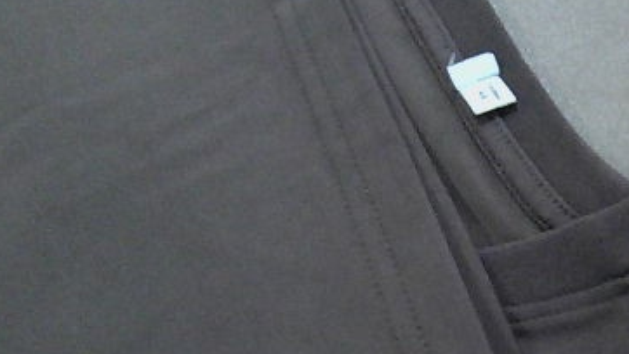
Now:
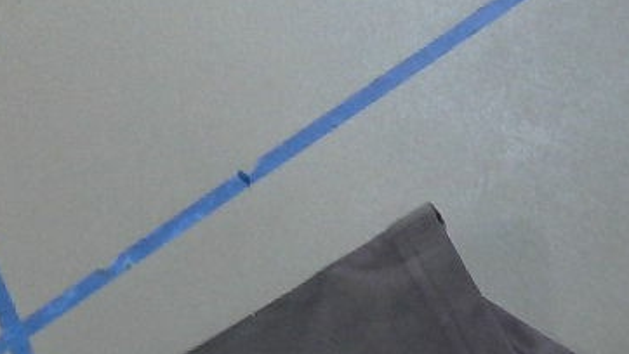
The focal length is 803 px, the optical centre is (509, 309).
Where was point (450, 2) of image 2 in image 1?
out of view
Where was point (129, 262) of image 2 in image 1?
out of view
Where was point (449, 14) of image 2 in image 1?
out of view
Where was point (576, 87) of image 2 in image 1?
out of view
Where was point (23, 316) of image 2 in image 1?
out of view
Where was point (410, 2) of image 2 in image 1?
out of view
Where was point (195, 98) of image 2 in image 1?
out of view
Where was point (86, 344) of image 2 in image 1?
out of view
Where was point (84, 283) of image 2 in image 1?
out of view
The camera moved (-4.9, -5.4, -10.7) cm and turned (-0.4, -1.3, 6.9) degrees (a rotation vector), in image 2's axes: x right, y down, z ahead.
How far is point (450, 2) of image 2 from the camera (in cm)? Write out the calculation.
In image 1: out of view, so can't triangulate
Depth ≈ 38.8 cm
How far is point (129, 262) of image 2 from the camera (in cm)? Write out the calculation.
In image 1: out of view, so can't triangulate
Depth ≈ 37.1 cm
